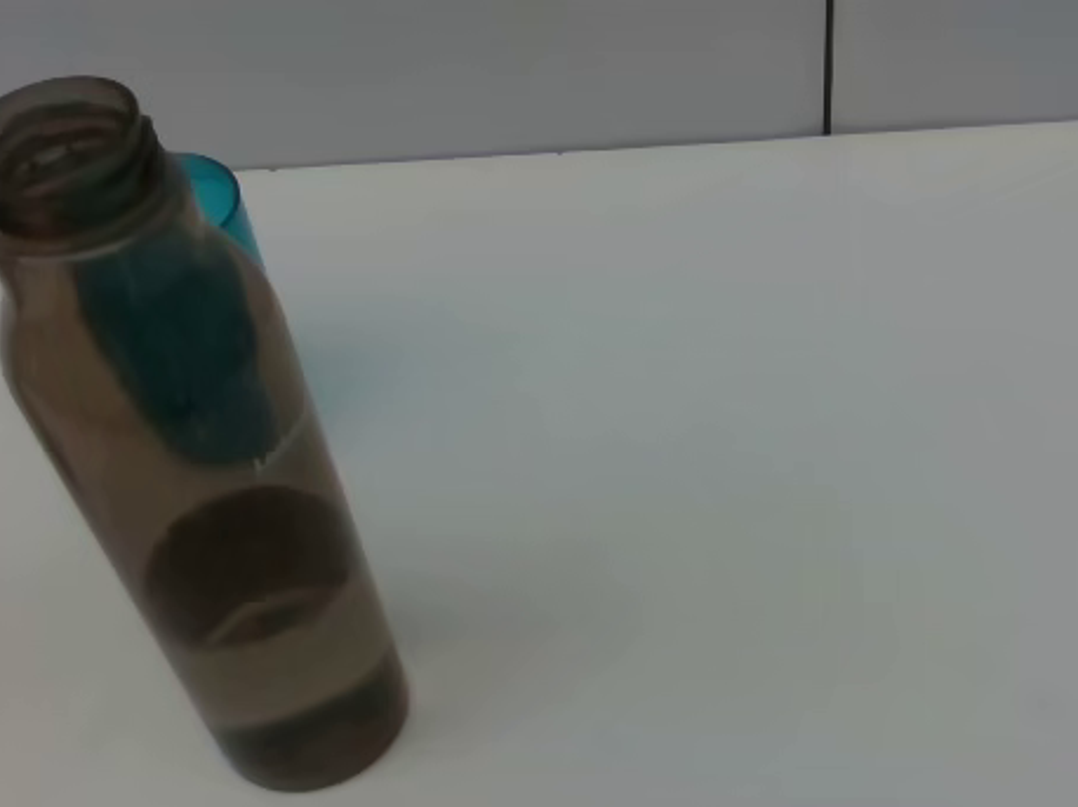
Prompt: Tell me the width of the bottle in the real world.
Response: About 58 mm

